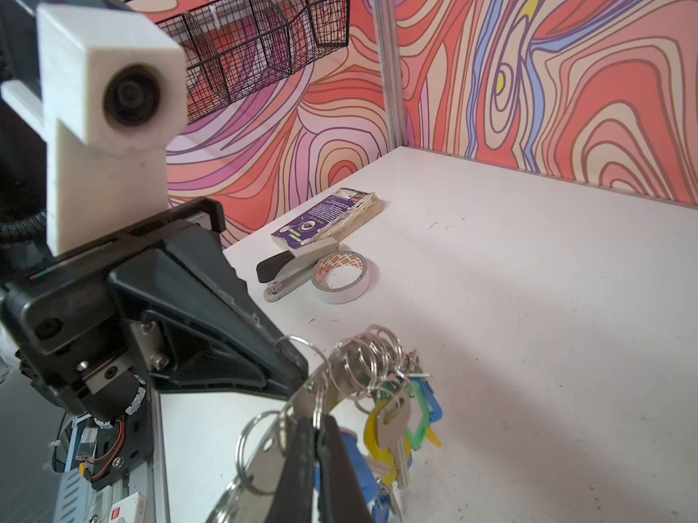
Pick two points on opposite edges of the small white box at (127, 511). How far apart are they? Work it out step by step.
Actual size ≈ 3.6 cm
Edges: (110, 511), (144, 511)
Size in the image = 144 - 110 = 34 px
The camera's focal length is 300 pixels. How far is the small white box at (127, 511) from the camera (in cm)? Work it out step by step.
Distance = focal length * actual size / size in the image = 300 * 3.6 / 34 = 31.8 cm
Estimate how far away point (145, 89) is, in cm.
9.4
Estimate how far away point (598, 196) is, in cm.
45.0
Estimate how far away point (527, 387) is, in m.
0.290
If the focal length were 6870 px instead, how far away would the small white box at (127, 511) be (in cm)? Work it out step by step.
Distance = focal length * actual size / size in the image = 6870 * 3.6 / 34 = 727.4 cm
